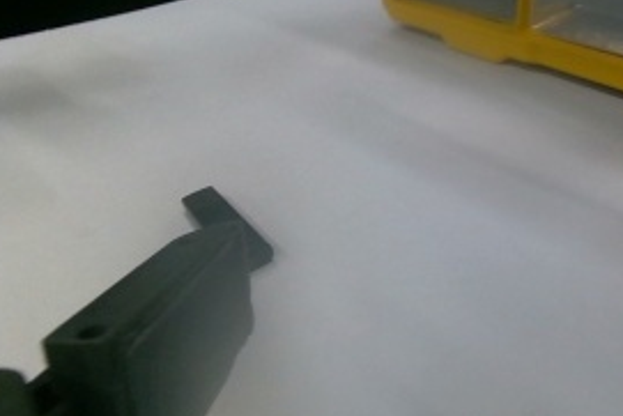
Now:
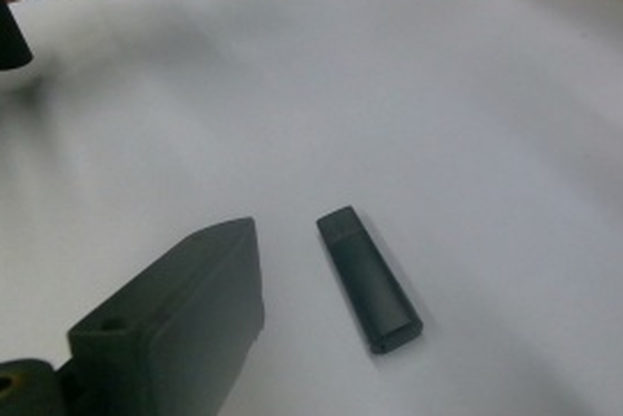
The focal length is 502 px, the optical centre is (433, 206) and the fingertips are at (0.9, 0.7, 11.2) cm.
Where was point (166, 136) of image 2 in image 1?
[28, 163]
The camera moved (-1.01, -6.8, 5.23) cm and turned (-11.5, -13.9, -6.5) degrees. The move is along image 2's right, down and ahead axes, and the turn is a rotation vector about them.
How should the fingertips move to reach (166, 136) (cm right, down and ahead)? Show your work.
In image 1: (28, 163)
Lens distortion: small
With the camera's turn undone = (28, 163) rotated by (11.5, 13.9, 6.5) degrees = (198, 37)
Shift in y = 37 − 136 = -99 px
Pixels from centre = 37 − 206 = -169 px
Depth = (focal length × move down − pixels from centre × move ahead) / shift = (502 × (-6.8) − (-169) × 5.23) / (-99) = (-3413.6 − (-883.87)) / (-99) = -2529.73 / (-99) = 25.6 cm
Right of the camera = (x − centre x) × depth / focal length = (166 − 433) × 25.6 / 502 = -13.6 cm
Down from the camera = (y − centre y) × depth / focal length = (136 − 206) × 25.6 / 502 = -3.6 cm
From the fingertips = (right, down, depth) − fingertips = (-13.6, -3.6, 25.6) − (0.9, 0.7, 11.2) = (-14.5, -4.3, 14.4) cm
Is that point where the fingertips would close? no
